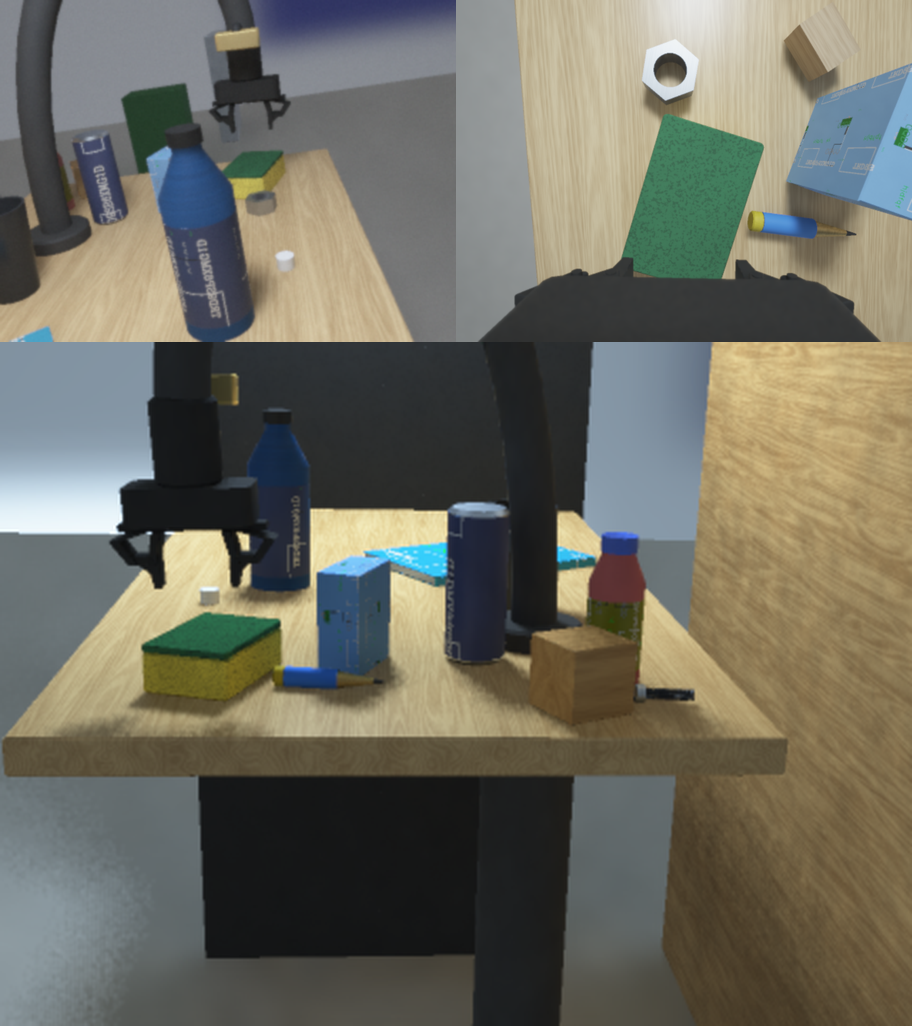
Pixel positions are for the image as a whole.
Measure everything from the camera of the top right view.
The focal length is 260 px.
In the end effector's frame, what displacement reaches the nut seen at [667, 56]? -> It needs 0.013 m left, 0.135 m up and 0.073 m forward.
In the end effector's frame, what displacement reaches the marker seen at [792, 226]? -> It needs 0.085 m right, 0.004 m up and 0.071 m forward.
In the end effector's frame, what displacement reaches the block seen at [821, 43]? -> It needs 0.098 m right, 0.141 m up and 0.063 m forward.
In the end effector's frame, what displacement reaches the box seen at [861, 145]? -> It needs 0.099 m right, 0.068 m up and 0.015 m forward.
